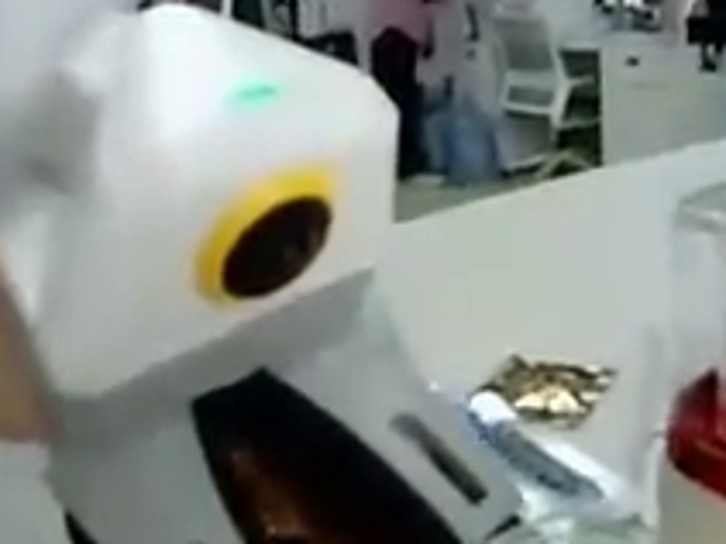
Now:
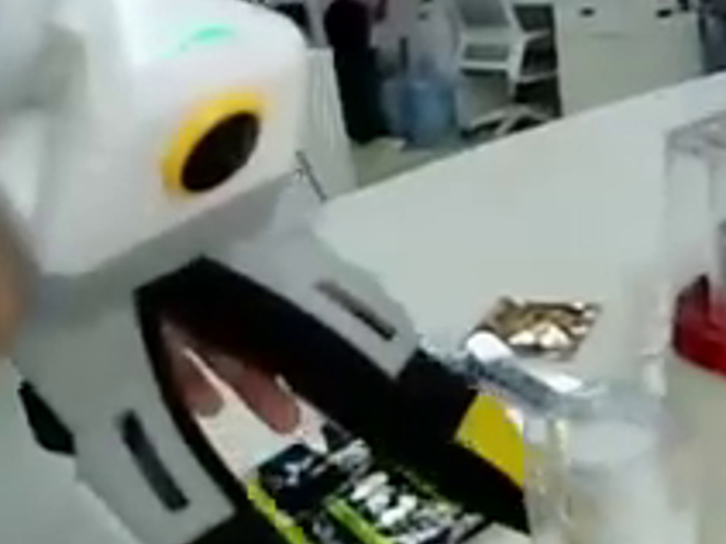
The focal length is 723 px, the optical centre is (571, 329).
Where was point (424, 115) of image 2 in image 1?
[465, 153]
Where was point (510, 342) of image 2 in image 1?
[516, 405]
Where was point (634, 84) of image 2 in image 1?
[675, 137]
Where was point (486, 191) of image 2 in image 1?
[511, 239]
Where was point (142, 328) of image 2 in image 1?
moved
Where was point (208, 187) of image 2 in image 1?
moved
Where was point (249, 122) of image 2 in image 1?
moved
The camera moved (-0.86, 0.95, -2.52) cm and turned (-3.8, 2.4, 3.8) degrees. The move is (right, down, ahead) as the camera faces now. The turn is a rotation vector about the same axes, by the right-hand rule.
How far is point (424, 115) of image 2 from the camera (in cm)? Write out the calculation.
In image 1: (465, 153)
Lens distortion: too large to triangulate
Estimated depth: about 345.3 cm
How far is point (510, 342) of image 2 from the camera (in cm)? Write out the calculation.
In image 1: (516, 405)
Lens distortion: small
Without the rotation = (516, 405) rotated by (3.8, -2.4, -3.8) degrees = (489, 361)
Shift in x = 489 - 510 = -21 px
Pixels from centre = 489 - 571 = -82 px
Depth = (focal length * move right - pixels from centre * move ahead) / shift = (723 * (-0.86) - (-82) * (-2.52)) / (-21) = (-621.78 - 206.64) / (-21) = -828.42 / (-21) = 39.4 cm
